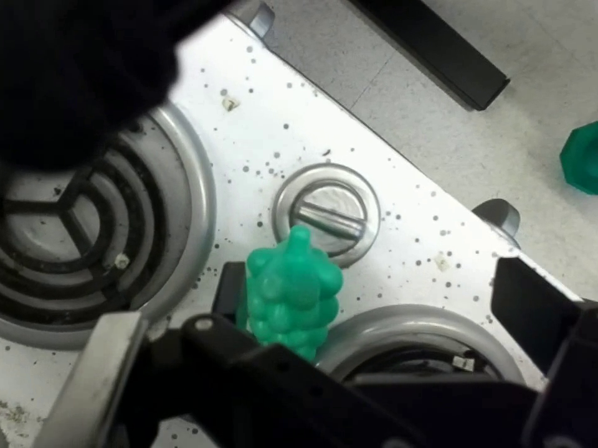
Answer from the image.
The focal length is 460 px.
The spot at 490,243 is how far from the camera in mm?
237
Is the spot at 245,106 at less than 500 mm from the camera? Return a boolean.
True
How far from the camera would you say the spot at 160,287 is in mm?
212
